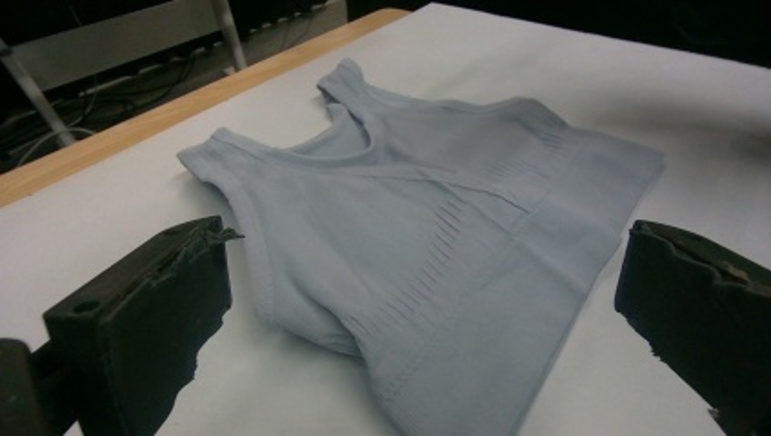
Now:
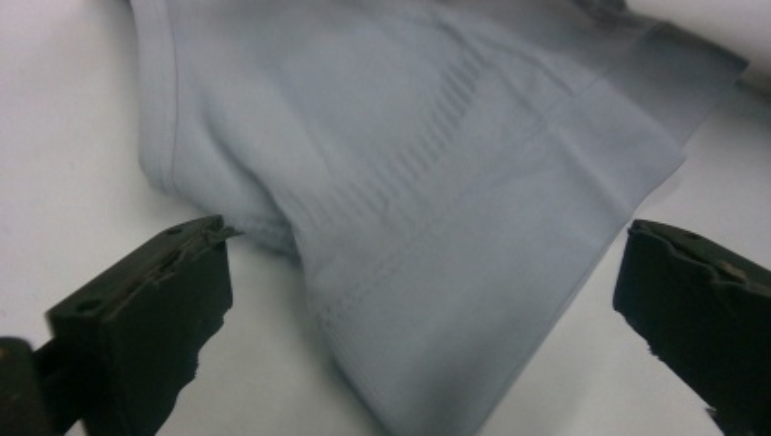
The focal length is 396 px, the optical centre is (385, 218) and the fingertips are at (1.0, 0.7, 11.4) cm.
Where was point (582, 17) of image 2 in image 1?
[534, 143]
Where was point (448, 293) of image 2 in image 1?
[464, 367]
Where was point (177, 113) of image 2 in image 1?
[273, 275]
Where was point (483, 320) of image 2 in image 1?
[492, 384]
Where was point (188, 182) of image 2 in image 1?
[284, 319]
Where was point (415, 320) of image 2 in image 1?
[446, 389]
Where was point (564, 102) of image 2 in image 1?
[523, 218]
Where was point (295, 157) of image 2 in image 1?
[349, 291]
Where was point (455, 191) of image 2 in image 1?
[457, 295]
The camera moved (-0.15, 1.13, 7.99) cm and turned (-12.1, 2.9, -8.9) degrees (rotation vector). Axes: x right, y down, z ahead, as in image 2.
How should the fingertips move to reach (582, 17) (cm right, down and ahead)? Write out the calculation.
Match in image 1: (534, 143)
Lens distortion: small
With the camera's turn undone = (534, 143) rotated by (12.1, -2.9, 8.9) degrees = (536, 78)
Parallax in y = 78 − 17 = 61 px
Pixels from centre = 78 − 218 = -140 px
Depth = (focal length × move down − pixels from centre × move ahead) ÷ parallax = (396 × 1.13 − (-140) × 7.99) ÷ 61 = (447.48 − (-1118.6)) ÷ 61 = 1566.08 ÷ 61 = 25.7 cm
Right of the camera ≈ 12.9 cm
Down from the camera ≈ -13.2 cm
Offset = (right, down, depth) − fingertips = (12.9, -13.2, 25.7) − (1.0, 0.7, 11.4) = (11.9, -13.9, 14.3) cm
Would the fingertips close on that exact spot? no
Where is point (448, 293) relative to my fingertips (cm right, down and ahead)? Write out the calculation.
Match in image 1: (464, 367)
Lens distortion: small
With the camera's turn undone = (464, 367) rotated by (12.1, -2.9, 8.9) degrees = (423, 285)
Parallax in x = 423 − 448 = -25 px
Pixels from centre = 423 − 385 = 38 px
Depth = (focal length × move right − pixels from centre × move ahead) ÷ parallax = (396 × (-0.15) − 38 × 7.99) ÷ (-25) = (-59.4 − 303.62) ÷ (-25) = -363.02 ÷ (-25) = 14.5 cm
Right of the camera = (x − centre x) × depth ÷ focal length = (448 − 385) × 14.5 ÷ 396 = 2.3 cm
Down from the camera = (y − centre y) × depth ÷ focal length = (293 − 218) × 14.5 ÷ 396 = 2.7 cm
Offset = (right, down, depth) − fingertips = (2.3, 2.7, 14.5) − (1.0, 0.7, 11.4) = (1.3, 2.0, 3.1) cm
Would the fingertips close on that exact spot? no
